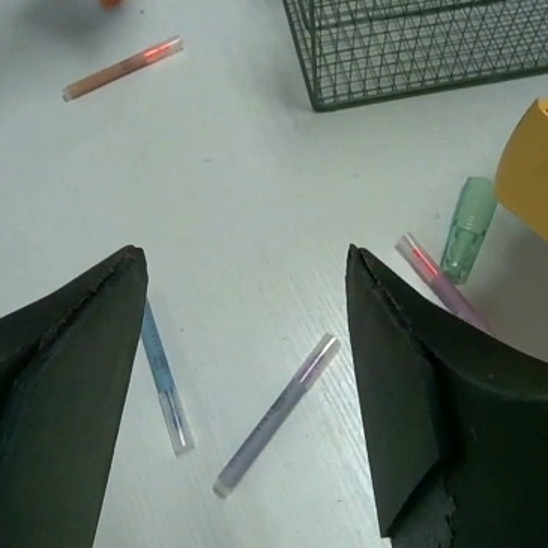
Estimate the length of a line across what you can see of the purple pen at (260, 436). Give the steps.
Real size ≈ 12.4 cm
Edge pixels: (217, 495), (336, 336)
Size in the image = √((336 − 217)² + (495 − 336)²) = 199 px
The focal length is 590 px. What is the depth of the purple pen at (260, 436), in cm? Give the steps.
Depth = focal length × real size / size in the image = 590 × 12.4 / 199 = 36.8 cm
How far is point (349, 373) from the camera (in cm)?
39.0
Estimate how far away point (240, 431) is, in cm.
37.5
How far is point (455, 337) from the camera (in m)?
0.090
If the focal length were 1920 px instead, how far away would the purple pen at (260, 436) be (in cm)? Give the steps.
Depth = focal length × real size / size in the image = 1920 × 12.4 / 199 = 119.6 cm
